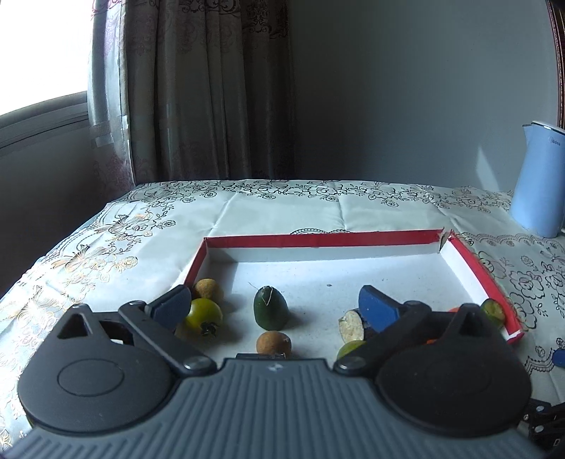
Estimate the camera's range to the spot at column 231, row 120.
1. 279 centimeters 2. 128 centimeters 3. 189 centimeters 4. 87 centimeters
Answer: 4
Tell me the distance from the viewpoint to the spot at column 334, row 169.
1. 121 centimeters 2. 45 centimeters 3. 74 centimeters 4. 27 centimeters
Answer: 1
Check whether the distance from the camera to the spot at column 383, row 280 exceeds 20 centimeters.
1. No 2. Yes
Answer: 2
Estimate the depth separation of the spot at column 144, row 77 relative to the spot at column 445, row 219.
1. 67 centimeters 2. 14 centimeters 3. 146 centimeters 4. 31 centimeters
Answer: 2
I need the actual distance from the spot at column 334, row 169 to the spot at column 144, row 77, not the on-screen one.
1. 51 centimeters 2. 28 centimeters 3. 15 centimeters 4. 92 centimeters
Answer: 4
